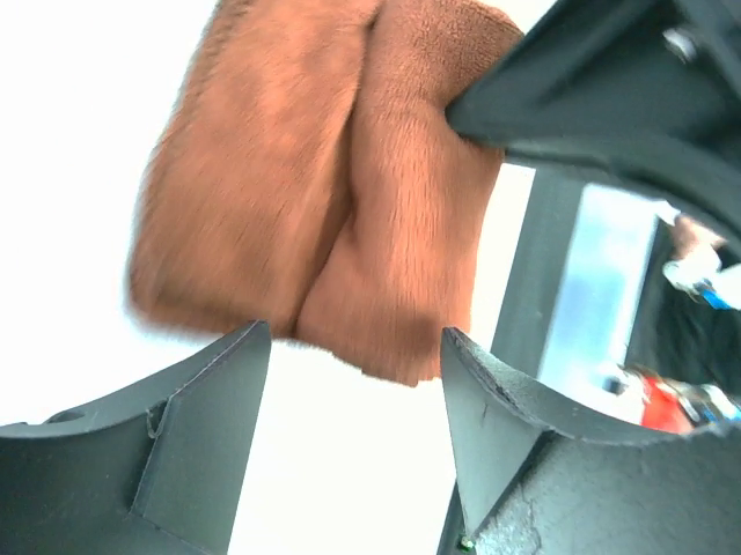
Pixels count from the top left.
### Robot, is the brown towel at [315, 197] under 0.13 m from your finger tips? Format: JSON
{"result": true}

